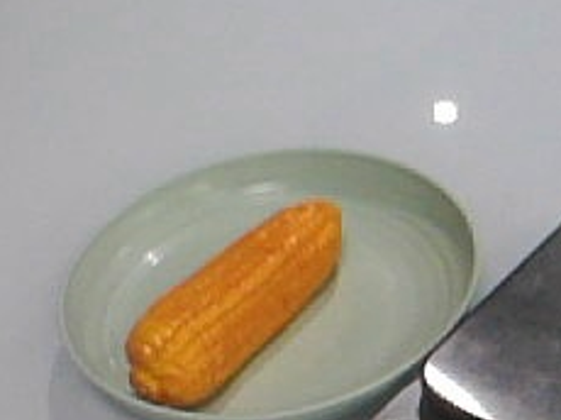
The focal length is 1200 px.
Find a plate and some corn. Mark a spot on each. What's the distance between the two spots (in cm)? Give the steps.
Plate: at (403, 284), depth ≈ 56.8 cm
Corn: at (196, 338), depth ≈ 50.8 cm
Offset across the image ≈ 9.6 cm
Depth offset = 56.8 − 50.8 = 6.0 cm
Straight-line distance = √(offset across the image² + depth offset²) = √(9.6² + 6.0²) = 11.3 cm
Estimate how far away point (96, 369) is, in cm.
53.1
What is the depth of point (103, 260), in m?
0.595
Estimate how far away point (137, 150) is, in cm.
71.3
